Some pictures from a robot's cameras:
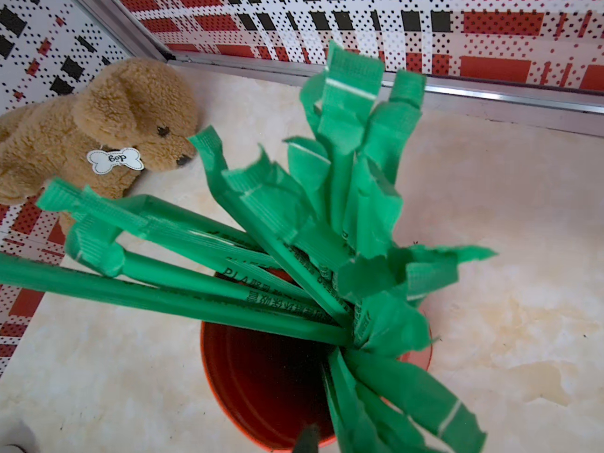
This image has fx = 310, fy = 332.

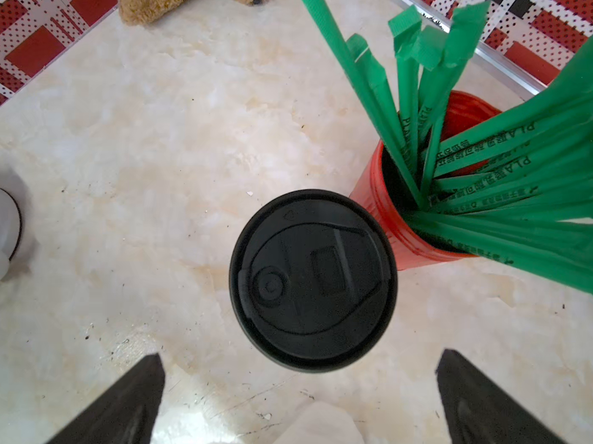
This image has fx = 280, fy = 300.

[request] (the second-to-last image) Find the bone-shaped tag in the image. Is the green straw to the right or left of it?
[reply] right
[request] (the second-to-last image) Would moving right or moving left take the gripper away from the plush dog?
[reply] right
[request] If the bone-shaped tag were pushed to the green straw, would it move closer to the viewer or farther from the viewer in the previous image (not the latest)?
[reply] closer
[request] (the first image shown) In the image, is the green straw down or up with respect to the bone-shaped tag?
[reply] down
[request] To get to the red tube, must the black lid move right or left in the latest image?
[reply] right
